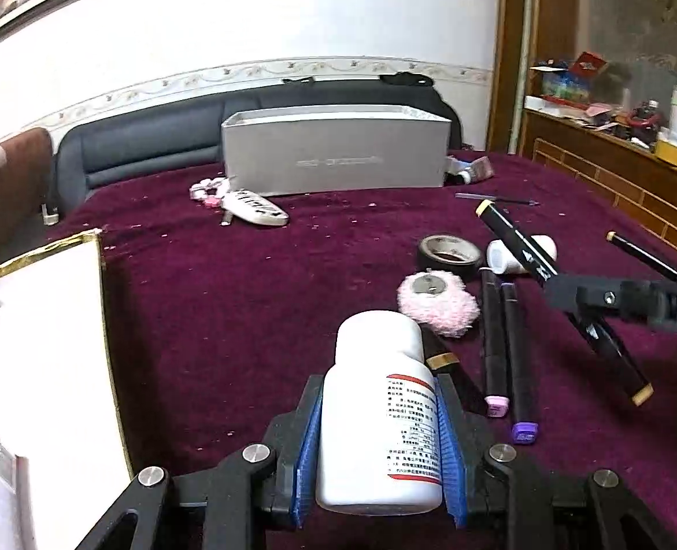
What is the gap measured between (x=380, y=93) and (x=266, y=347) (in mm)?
1482

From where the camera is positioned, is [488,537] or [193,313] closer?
[488,537]

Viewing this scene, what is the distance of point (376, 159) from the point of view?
1.419ft

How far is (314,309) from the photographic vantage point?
25.6cm

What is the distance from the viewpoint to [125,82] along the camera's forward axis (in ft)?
4.093

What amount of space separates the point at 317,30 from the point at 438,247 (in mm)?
1527

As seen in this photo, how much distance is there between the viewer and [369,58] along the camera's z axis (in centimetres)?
147.3

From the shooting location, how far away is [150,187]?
519mm

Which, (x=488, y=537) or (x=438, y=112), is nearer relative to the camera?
(x=488, y=537)

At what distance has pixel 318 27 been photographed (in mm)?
1347

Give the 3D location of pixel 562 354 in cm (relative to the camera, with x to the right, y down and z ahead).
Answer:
(15.4, 5.4, 20.6)

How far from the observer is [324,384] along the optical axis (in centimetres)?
10.2

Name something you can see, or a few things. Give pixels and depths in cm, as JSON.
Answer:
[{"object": "white pill bottle", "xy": [383, 414], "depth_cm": 8.4}, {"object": "pink puff", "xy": [441, 305], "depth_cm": 21.9}, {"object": "gold-rimmed white tray", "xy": [96, 311], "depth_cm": 19.6}]

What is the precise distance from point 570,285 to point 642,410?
4.91 inches

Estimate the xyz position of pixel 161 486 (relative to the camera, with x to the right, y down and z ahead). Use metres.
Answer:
(-0.043, 0.047, 0.064)

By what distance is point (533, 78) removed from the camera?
1125 millimetres

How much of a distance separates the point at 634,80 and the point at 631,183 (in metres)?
0.463

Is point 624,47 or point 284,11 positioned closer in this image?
point 624,47
